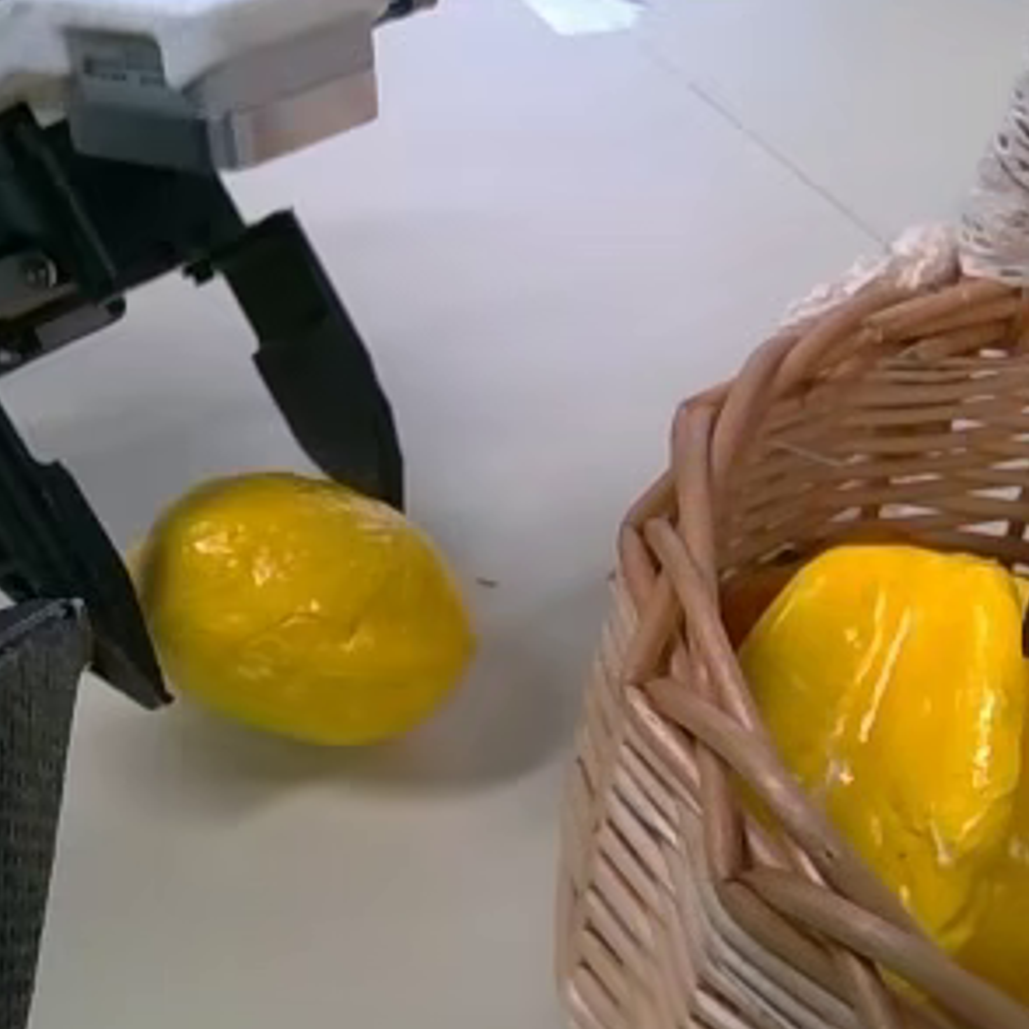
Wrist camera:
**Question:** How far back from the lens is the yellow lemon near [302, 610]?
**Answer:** 26.0 centimetres.

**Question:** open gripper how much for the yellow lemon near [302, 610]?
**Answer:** 6.7 centimetres.

